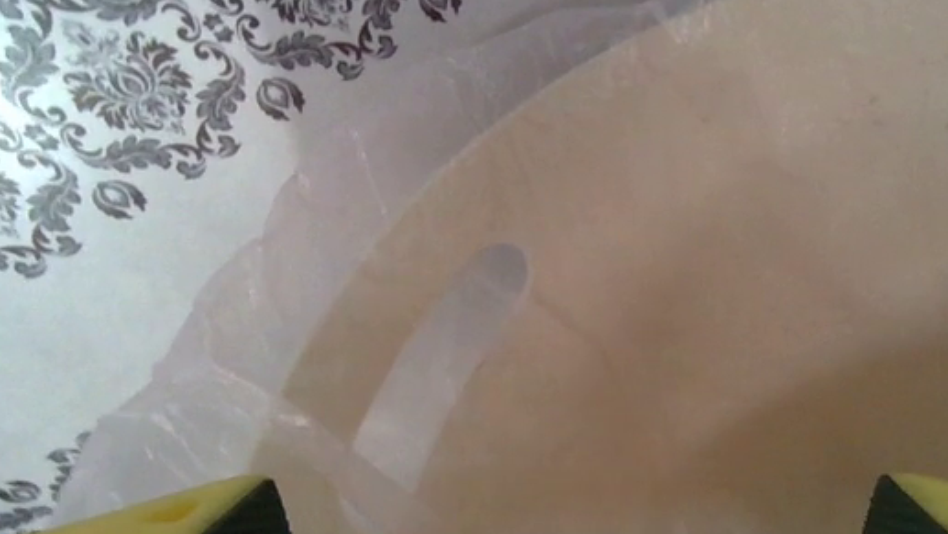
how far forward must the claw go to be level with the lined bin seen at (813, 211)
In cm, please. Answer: The fingertips would draw even with the lined bin seen at (813, 211) after a forward move of 14.2 centimetres.
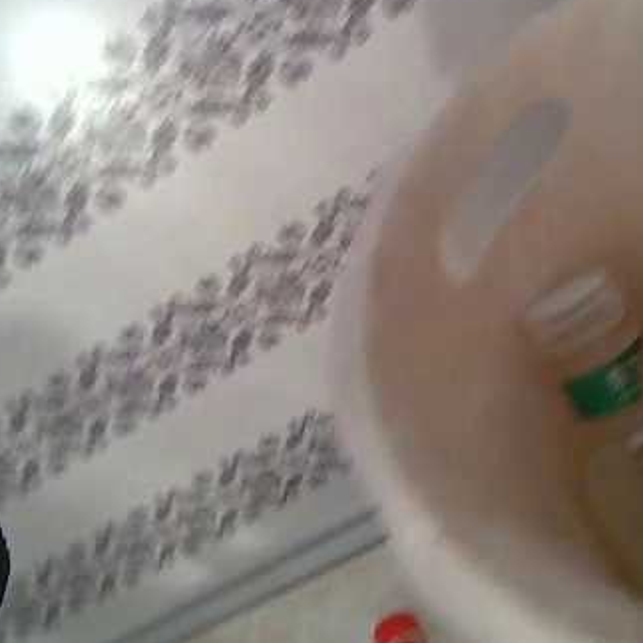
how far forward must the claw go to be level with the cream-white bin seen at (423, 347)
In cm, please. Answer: The fingertips would draw even with the cream-white bin seen at (423, 347) after a forward move of 14.8 centimetres.
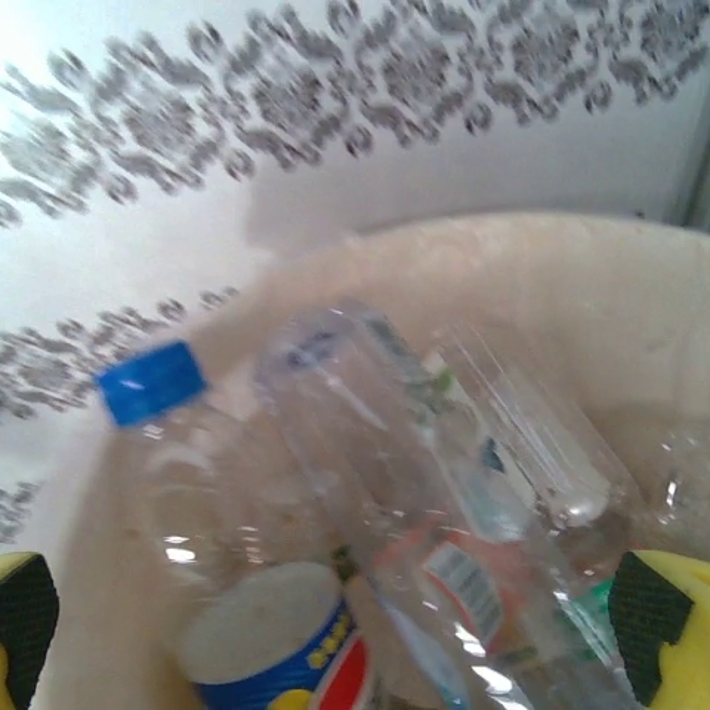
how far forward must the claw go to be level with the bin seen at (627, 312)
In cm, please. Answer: The fingertips would draw even with the bin seen at (627, 312) after a forward move of 16.0 centimetres.
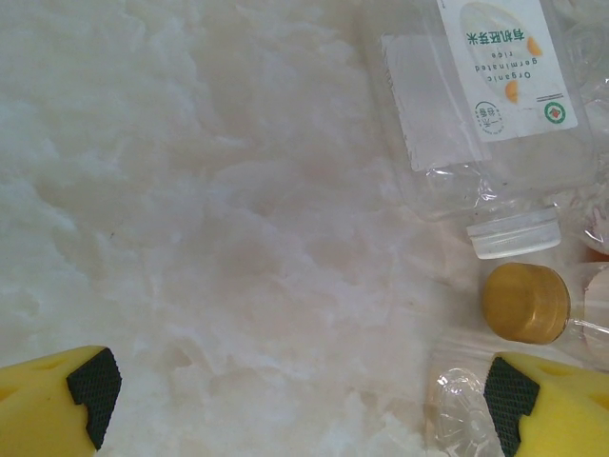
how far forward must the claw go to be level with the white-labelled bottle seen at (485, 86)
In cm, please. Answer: The fingertips would draw even with the white-labelled bottle seen at (485, 86) after a forward move of 11.7 centimetres.
